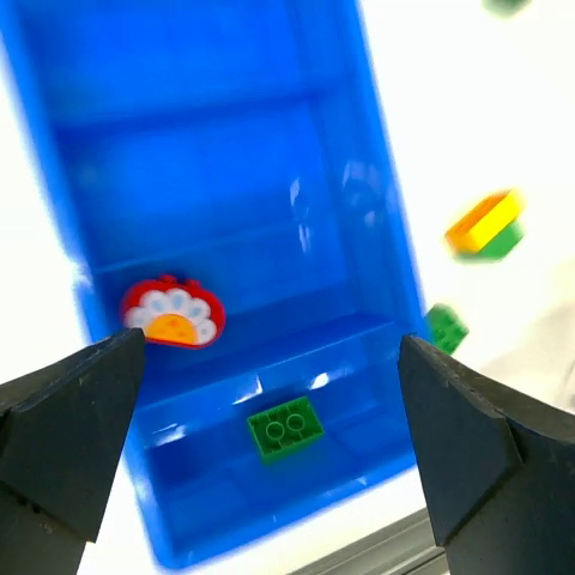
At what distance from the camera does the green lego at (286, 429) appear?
33.8 cm
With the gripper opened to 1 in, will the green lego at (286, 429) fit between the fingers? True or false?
false
